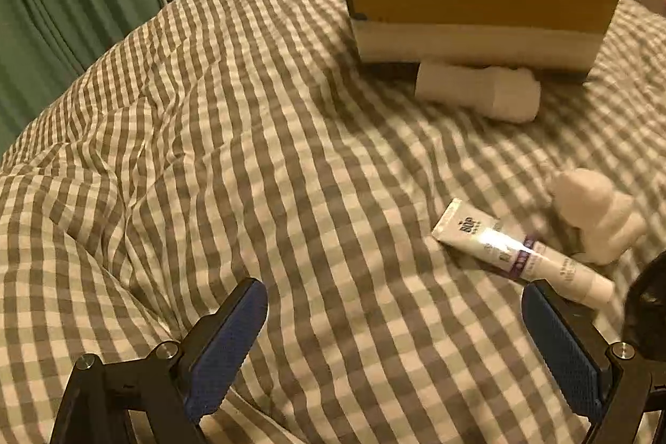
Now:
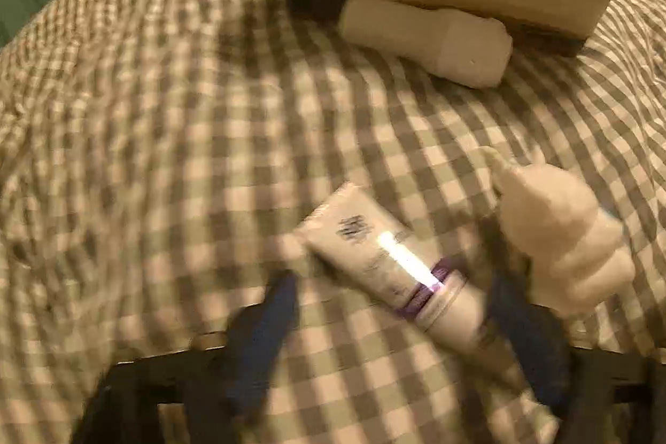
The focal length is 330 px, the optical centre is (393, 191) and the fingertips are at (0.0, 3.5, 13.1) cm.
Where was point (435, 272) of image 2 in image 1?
[526, 244]
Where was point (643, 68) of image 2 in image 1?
[636, 80]
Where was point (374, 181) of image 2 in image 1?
[471, 196]
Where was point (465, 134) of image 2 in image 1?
[521, 156]
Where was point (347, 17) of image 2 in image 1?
[418, 80]
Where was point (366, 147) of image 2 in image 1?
[460, 174]
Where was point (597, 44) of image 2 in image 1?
[598, 70]
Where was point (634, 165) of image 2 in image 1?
[637, 159]
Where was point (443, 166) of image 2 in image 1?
[512, 178]
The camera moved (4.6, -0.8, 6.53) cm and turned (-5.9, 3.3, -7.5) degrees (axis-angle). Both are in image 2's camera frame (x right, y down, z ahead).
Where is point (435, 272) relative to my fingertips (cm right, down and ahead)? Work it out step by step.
Same point in image 1: (526, 244)
Lens distortion: too large to triangulate
Estimated depth ≈ 11.4 cm
Right of the camera = (x − centre x) × depth ÷ focal length = (435 − 393) × 11.4 ÷ 330 = 1.5 cm
Down from the camera = (y − centre y) × depth ÷ focal length = (272 − 191) × 11.4 ÷ 330 = 2.8 cm
From the fingertips = (right, down, depth) − fingertips = (1.5, 2.8, 11.4) − (0.0, 3.5, 13.1) = (1.5, -0.7, -1.7) cm
Between the fingers? maybe
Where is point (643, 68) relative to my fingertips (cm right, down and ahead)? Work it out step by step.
Same point in image 1: (636, 80)
Lens distortion: too large to triangulate
Estimated depth ≈ 20.8 cm
Right of the camera ≈ 21.5 cm
Down from the camera ≈ -10.6 cm
From the fingertips = (right, down, depth) − fingertips = (21.5, -10.6, 20.8) − (0.0, 3.5, 13.1) = (21.5, -14.1, 7.7) cm
Between the fingers? no
